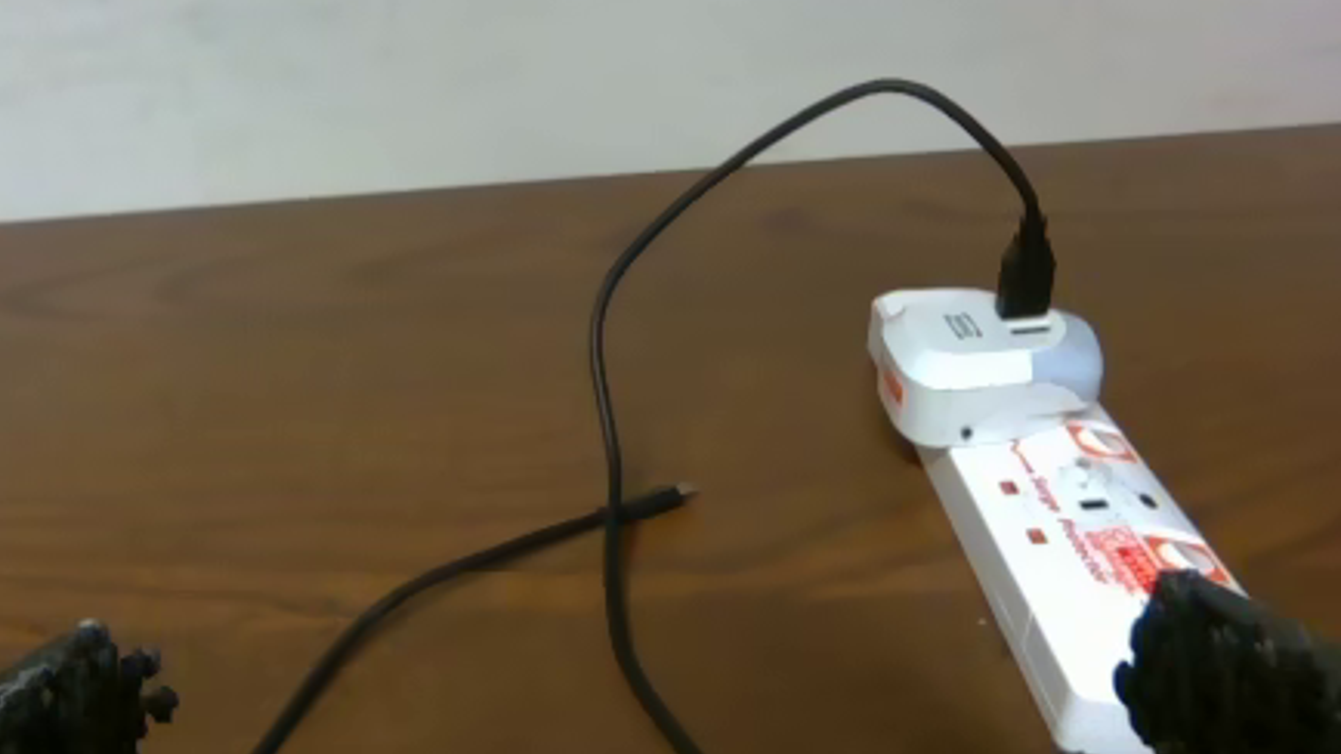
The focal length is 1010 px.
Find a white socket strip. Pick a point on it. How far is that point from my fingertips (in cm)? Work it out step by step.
Where the fingertips would meet: at (593, 698), depth ≈ 9.5 cm
White socket strip: at (1055, 505), depth ≈ 30.3 cm
Ahead = object depth - fingertip depth = 30.3 - 9.5 = 20.8 cm
Right of the fingertips ≈ 13.9 cm
Down from the fingertips ≈ 1.8 cm
Total distance = √(ahead² + right² + down²) = √(20.8² + 13.9² + 1.8²) = 25.1 cm
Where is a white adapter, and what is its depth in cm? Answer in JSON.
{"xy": [974, 360], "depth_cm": 32.6}
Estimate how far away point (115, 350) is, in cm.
48.2
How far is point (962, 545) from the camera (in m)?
0.326
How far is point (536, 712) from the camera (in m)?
0.287
